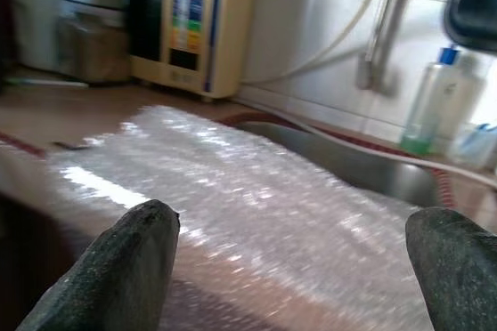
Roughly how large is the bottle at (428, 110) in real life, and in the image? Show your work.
Real span ≈ 20.3 cm
Opposite edges: (413, 152), (453, 45)
Span in the image = √((453 - 413)² + (152 - 45)²) = 114 px
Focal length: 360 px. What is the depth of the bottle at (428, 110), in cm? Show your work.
Distance = focal length · real span / span in the image = 360 · 20.3 / 114 = 64.1 cm
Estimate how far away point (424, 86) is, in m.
0.676
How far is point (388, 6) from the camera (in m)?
0.687
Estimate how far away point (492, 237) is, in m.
0.076
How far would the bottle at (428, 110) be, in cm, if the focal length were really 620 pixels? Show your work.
Distance = focal length · real span / span in the image = 620 · 20.3 / 114 = 110.4 cm
